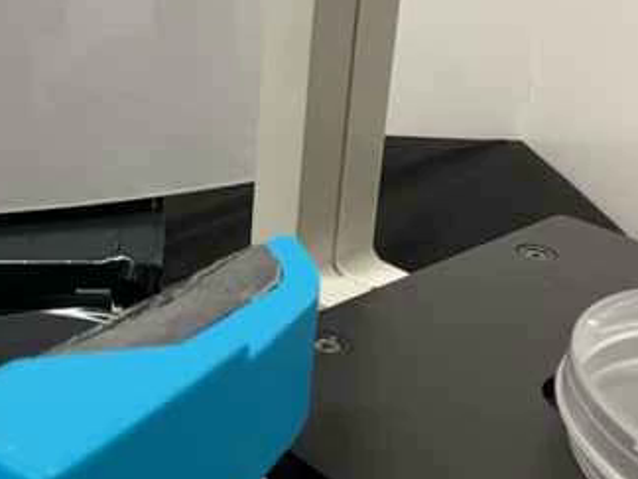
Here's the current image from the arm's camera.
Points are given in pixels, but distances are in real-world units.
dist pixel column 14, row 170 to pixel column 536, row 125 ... 703 mm.
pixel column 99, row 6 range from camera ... 339 mm.
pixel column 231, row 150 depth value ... 390 mm.
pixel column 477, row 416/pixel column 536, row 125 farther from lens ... Pixel column 536, row 125.
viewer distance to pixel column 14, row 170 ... 353 mm.
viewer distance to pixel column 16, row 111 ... 343 mm.
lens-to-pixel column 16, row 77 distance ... 338 mm.
